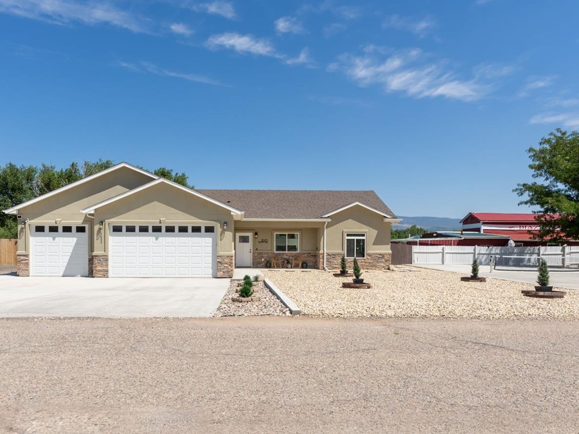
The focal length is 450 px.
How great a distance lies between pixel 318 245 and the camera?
25213 mm

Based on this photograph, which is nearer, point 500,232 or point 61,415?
point 61,415

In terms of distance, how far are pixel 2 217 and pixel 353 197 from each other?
85.8 feet

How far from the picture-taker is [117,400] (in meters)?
4.66

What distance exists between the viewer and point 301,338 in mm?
7645

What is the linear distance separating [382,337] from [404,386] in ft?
8.33

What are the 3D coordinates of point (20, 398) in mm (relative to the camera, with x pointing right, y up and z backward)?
(-2848, -1927, -4659)

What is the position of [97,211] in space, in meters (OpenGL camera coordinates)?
(-7.96, 0.23, -18.27)

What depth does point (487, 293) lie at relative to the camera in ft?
47.9

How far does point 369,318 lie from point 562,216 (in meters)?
24.4

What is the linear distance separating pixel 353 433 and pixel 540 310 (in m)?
9.01

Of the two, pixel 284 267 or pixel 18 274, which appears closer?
pixel 18 274

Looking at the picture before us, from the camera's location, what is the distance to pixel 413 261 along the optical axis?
107ft

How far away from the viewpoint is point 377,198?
2839 centimetres

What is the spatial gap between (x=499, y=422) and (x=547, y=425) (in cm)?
41

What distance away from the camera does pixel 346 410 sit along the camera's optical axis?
4531 millimetres

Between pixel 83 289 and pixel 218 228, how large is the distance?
6052 millimetres

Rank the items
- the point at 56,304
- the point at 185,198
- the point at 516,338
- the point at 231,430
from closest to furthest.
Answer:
the point at 231,430 → the point at 516,338 → the point at 56,304 → the point at 185,198

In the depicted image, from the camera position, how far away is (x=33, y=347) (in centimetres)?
677

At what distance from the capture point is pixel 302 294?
1378 cm

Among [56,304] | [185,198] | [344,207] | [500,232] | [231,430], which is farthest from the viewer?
[500,232]

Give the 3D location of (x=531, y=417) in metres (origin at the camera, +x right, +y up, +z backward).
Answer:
(2.33, -1.93, -4.43)

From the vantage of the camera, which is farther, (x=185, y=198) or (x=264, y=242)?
(x=264, y=242)
